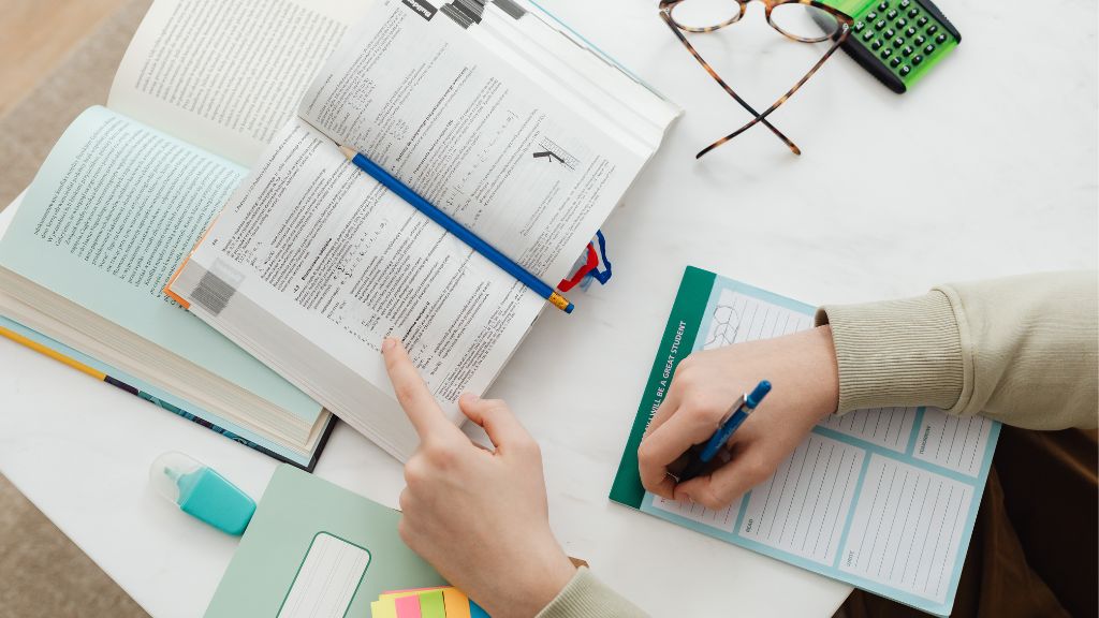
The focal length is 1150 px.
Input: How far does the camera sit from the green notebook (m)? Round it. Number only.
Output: 0.71
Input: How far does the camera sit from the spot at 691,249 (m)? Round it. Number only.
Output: 0.75
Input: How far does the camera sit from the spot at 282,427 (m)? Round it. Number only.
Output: 0.73
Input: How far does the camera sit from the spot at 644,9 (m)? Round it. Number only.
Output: 0.76
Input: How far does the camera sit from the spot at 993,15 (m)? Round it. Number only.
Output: 0.75
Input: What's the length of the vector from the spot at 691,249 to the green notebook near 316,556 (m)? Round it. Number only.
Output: 0.31
